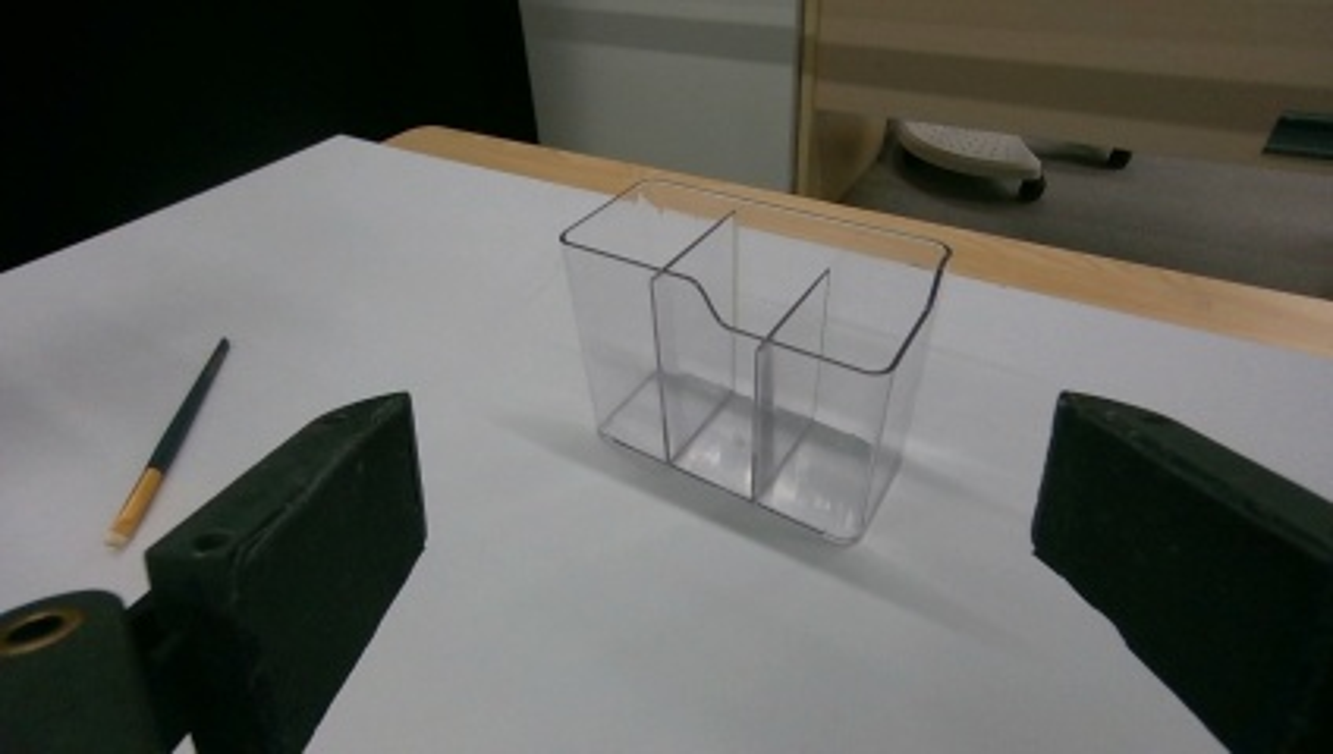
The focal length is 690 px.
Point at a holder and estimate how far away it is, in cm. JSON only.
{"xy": [756, 306], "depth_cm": 29.0}
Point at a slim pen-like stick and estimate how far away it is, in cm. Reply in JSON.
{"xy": [165, 453], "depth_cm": 31.8}
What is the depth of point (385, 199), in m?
0.536
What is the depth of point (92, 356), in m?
0.392
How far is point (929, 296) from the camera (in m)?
0.226
